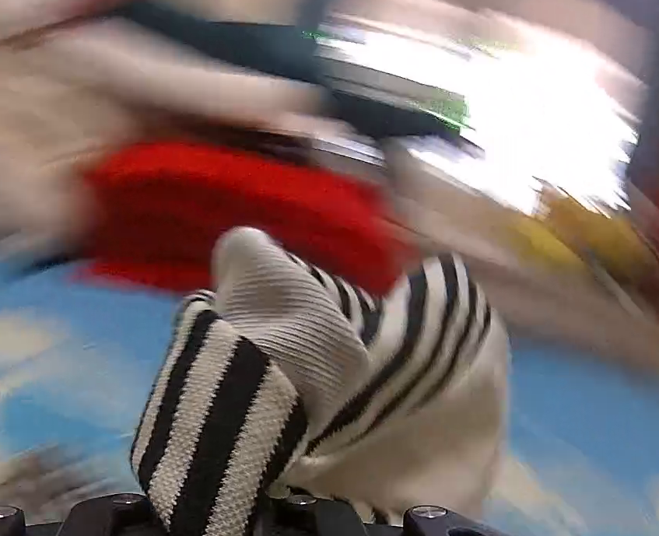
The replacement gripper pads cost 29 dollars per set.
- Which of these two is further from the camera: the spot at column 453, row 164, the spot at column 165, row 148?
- the spot at column 453, row 164
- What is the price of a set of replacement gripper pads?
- A set of replacement gripper pads costs 29 dollars.
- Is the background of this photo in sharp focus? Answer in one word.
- No
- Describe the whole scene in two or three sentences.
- A gripper at the bottom of the view holds a bunched knitted cloth in cream with black stripes. Behind it, a red object and a blue surface with pale patches are blurred by motion. A very bright area glows at the upper right.
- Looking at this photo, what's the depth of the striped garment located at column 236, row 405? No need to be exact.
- 9 cm
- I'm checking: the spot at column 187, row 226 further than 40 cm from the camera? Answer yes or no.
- yes
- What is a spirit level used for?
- A spirit level is used to check whether a surface is perfectly horizontal or vertical.
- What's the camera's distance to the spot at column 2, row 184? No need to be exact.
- 89 cm
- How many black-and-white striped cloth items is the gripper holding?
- Just one
